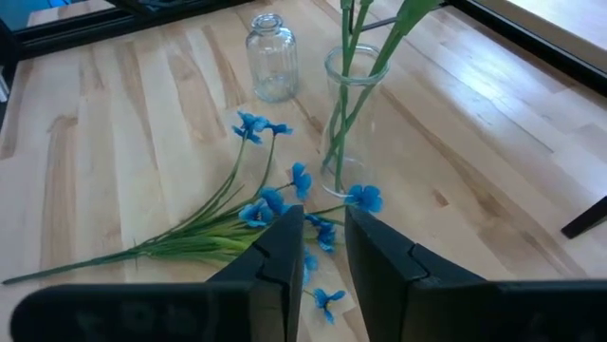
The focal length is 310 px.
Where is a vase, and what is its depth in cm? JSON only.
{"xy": [338, 166], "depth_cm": 29.5}
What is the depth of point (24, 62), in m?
0.504
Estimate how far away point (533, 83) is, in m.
0.403
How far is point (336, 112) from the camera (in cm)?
25.8
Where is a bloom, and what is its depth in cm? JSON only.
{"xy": [363, 198], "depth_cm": 29.9}
